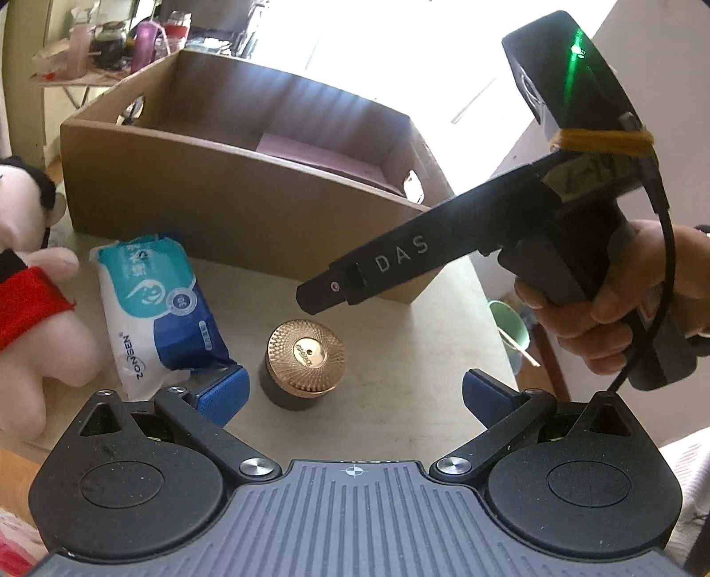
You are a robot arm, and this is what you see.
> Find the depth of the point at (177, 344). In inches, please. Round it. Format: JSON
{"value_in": 7}
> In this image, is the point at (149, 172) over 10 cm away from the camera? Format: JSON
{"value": true}
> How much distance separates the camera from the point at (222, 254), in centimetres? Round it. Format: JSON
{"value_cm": 27}
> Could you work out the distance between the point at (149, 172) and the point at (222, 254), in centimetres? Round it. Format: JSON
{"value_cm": 10}
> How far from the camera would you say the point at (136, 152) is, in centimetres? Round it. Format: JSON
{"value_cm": 18}
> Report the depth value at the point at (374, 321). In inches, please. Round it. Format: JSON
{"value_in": 12}
